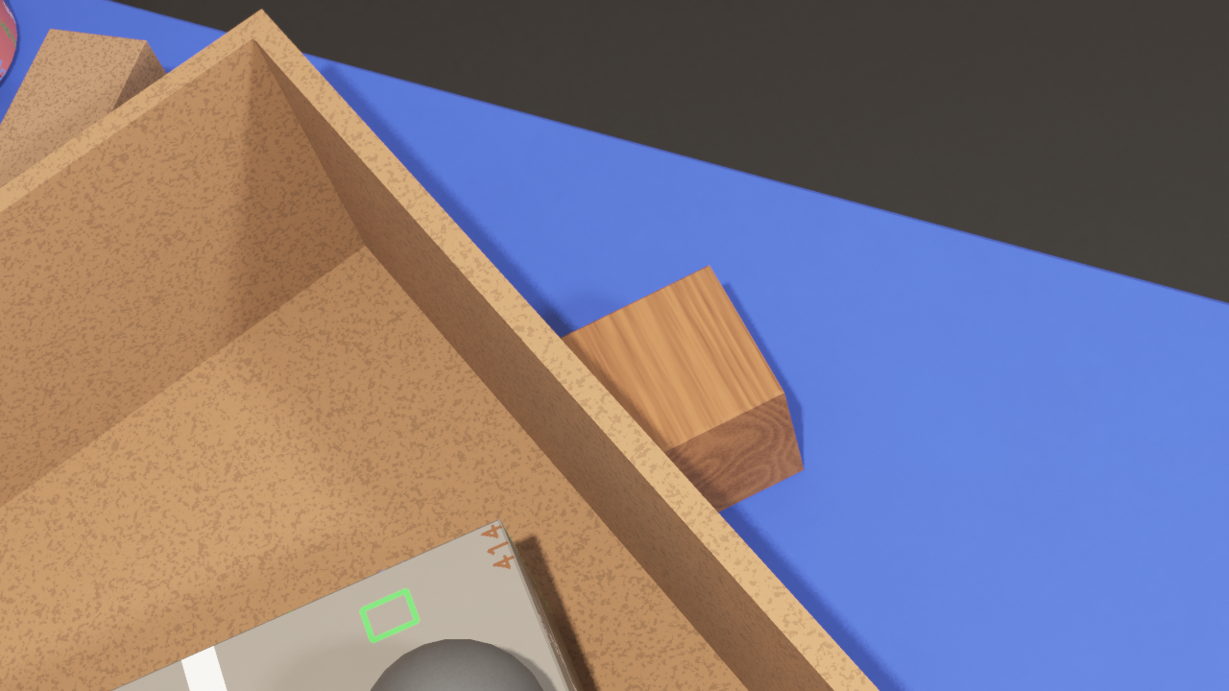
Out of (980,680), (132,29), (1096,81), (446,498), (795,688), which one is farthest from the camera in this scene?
(1096,81)

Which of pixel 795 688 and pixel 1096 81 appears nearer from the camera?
pixel 795 688

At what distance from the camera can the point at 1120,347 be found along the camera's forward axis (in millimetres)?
656

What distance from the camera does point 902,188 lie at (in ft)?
4.873

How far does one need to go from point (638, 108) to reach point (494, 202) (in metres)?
0.847

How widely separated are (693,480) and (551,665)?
0.307 feet

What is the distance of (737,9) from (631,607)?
3.355 ft

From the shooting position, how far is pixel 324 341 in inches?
28.09

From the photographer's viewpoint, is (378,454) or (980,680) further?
(378,454)

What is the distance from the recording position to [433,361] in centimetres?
70.1

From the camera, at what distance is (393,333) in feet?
2.328

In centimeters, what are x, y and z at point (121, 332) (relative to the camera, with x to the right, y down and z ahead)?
(-16.3, -0.4, 68.4)

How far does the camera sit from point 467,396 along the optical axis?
69.1 centimetres

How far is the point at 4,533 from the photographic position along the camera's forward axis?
2.293ft

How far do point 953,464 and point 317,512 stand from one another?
20.8 centimetres

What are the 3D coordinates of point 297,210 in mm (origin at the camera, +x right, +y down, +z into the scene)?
(-107, -46, 697)

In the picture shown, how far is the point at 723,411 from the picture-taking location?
0.612m

